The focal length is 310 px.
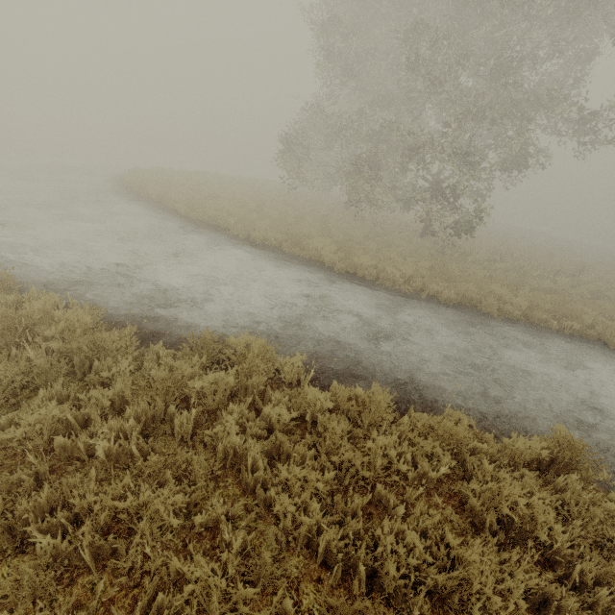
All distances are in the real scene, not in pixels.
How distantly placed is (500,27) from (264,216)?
1171cm

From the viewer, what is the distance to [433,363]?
6.81 m

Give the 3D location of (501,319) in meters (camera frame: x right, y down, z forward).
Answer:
(6.34, 0.39, 10.07)

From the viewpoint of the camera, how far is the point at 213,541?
2.92 m

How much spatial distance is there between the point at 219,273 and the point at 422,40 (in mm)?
11797

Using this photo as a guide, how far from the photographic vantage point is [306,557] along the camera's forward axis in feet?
9.68

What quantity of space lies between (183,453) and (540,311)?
11971 millimetres

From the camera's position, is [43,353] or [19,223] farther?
[19,223]

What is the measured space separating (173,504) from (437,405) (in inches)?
173

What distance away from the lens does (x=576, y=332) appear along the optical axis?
1007 cm

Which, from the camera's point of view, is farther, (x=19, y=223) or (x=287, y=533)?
(x=19, y=223)

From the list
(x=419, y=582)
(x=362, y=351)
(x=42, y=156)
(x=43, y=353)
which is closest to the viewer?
(x=419, y=582)

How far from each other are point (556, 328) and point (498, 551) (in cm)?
917

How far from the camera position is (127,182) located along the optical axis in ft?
54.6

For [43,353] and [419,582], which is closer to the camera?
[419,582]

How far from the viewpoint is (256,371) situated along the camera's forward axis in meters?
4.66

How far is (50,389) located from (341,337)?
5126 mm

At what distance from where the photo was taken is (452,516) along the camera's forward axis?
348 cm

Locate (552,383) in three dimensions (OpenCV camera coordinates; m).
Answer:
(5.62, 1.75, 7.06)

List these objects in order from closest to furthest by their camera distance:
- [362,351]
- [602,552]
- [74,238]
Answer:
[602,552]
[362,351]
[74,238]

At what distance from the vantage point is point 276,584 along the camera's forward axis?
2.59m

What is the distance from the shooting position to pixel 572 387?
7.09 meters
